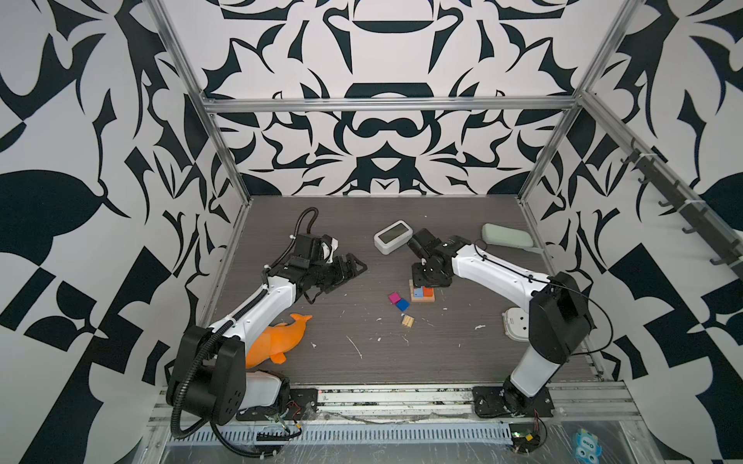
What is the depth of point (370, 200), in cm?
127.8
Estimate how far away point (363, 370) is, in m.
0.816
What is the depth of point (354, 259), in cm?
78.8
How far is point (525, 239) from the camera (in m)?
1.072
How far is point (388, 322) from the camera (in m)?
0.894
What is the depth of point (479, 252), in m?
0.601
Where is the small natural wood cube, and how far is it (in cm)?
(407, 321), 88.3 cm
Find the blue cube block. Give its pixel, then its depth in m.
(402, 304), 0.931 m
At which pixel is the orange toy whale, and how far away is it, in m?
(271, 343), 0.796 m
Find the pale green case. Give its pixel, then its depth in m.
(499, 234), 1.083 m
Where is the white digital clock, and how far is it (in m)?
(394, 236), 1.047 m
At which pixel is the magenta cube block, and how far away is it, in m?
(394, 298), 0.939 m
